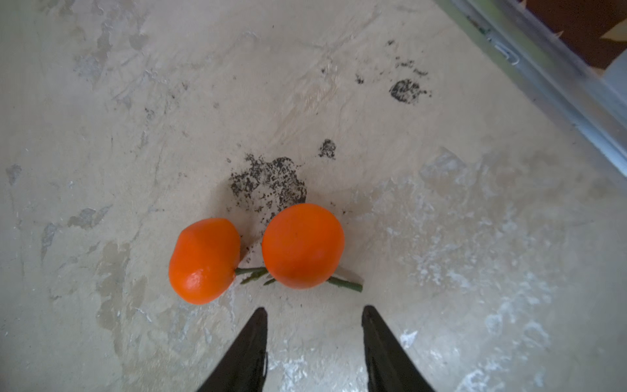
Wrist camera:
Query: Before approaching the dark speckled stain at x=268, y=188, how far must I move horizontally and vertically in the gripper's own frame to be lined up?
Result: 1.2 inches left / 1.0 inches up.
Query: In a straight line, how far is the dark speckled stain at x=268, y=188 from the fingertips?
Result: About 3.2 inches.
